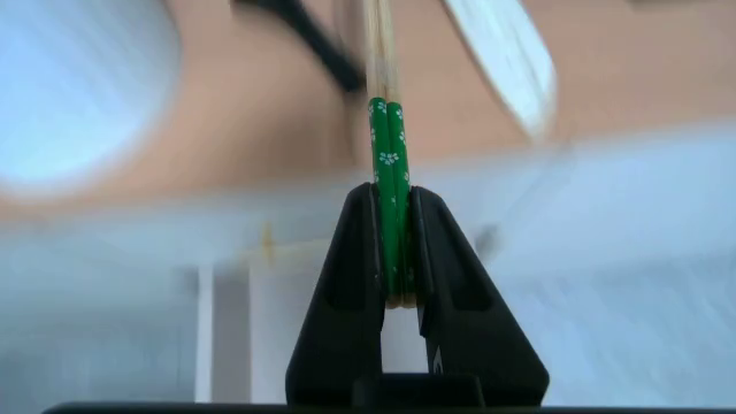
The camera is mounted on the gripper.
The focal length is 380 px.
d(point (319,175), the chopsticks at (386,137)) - 10.7 cm
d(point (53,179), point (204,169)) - 8.1 cm
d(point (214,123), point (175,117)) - 2.9 cm
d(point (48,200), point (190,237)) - 9.8 cm
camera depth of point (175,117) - 26.0 cm
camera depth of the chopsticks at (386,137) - 13.7 cm
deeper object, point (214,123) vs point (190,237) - point (190,237)
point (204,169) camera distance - 24.2 cm
